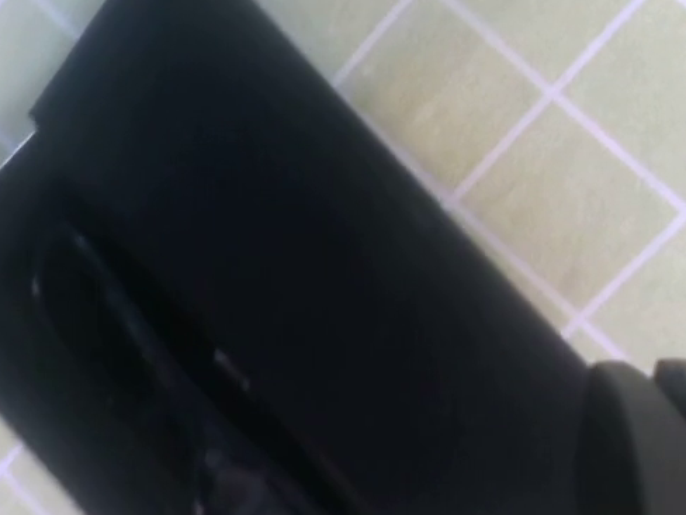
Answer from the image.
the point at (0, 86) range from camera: 10.5 inches
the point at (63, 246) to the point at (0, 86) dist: 2.7 inches
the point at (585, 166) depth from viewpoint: 9.4 inches
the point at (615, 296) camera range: 9.4 inches
